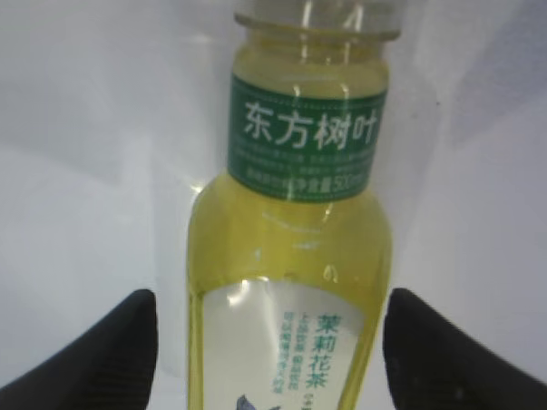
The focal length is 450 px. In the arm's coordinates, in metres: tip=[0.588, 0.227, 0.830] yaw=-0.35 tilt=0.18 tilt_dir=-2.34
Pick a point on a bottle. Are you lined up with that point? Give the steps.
Bottle: pixel (289, 238)
Where the gripper would land: (270, 320)
Gap right in the picture ≈ 0.004 m
Gap up in the picture ≈ 0.025 m
Picture right, in the arm's axes = (cos(yaw), sin(yaw)) = (cos(-0.35), sin(-0.35)) = (0.939, -0.343)
Picture up, in the arm's axes = (-sin(yaw), cos(yaw)) = (0.343, 0.939)
Move = gap right · picture right + gap up · picture up = 0.004 · (0.939, -0.343) + 0.025 · (0.343, 0.939) = (0.012, 0.022) m
New position = tip + move = (0.588, 0.227) + (0.012, 0.022) = (0.600, 0.249) m
Length of the move = √(0.012² + 0.022²) = 0.025 m
Lined up (within 0.02 m)? 0.025 ≥ 0.02, so no
